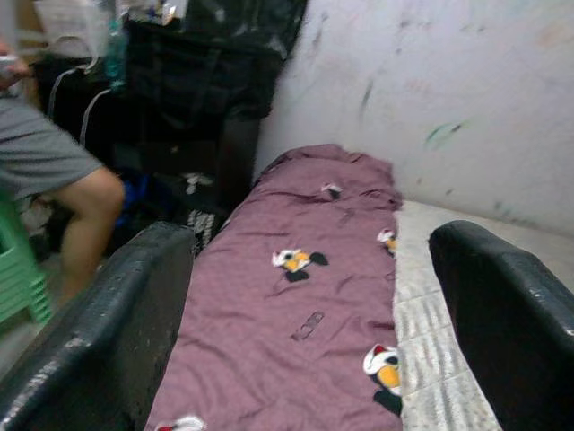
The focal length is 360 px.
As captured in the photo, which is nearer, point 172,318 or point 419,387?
point 172,318

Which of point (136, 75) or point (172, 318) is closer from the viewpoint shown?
point (172, 318)

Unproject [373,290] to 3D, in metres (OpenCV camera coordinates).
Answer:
(0.175, 0.162, 0.751)

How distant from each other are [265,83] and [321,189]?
360 millimetres

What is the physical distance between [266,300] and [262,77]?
67.1cm

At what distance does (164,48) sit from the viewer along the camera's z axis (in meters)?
1.015

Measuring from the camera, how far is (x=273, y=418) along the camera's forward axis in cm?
44.0

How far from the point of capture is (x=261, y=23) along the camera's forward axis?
4.151 feet

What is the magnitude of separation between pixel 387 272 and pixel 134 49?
3.060 ft

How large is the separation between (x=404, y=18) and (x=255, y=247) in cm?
91.5

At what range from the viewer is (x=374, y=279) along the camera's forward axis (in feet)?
2.587

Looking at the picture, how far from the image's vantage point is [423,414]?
514mm

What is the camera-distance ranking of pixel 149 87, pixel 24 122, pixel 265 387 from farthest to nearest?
pixel 149 87 → pixel 24 122 → pixel 265 387

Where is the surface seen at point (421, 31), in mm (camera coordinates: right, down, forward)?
(437, -586, 1196)

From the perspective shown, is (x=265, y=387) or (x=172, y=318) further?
(x=265, y=387)

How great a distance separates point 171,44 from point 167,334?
3.564 feet

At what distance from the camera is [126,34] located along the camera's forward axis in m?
1.205

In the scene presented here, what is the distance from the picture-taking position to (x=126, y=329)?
61mm

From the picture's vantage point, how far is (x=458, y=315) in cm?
9.1

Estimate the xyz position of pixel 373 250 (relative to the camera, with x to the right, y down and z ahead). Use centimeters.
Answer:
(21.0, 9.8, 90.3)

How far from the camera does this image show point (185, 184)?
3.921 feet

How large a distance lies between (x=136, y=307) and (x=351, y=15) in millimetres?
1362

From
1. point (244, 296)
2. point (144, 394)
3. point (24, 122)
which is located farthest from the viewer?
point (24, 122)
